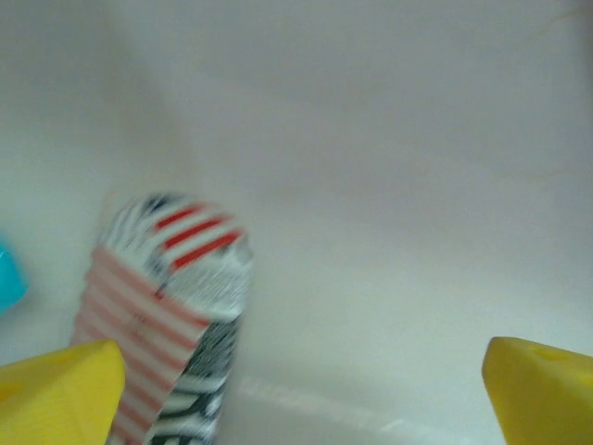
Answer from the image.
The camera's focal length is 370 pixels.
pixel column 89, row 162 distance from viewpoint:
6.2 inches.
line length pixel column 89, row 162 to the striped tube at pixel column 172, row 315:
3.2 inches.
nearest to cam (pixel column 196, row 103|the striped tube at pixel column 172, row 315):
The striped tube at pixel column 172, row 315.
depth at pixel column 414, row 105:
6.5 inches.
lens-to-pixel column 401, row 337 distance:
6.7 inches.
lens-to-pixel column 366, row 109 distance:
6.5 inches.
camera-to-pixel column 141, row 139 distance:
6.2 inches.
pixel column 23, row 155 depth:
6.1 inches.
